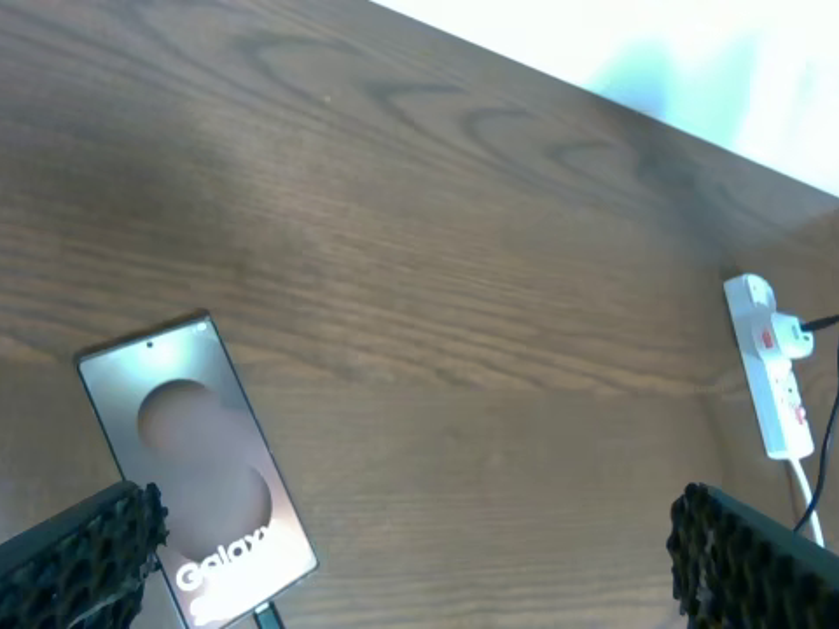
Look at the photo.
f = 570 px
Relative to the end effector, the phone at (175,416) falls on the left.
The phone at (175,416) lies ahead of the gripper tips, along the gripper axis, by 7.4 inches.
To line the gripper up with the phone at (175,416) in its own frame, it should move 5.3 inches to the left and 4.6 inches down.
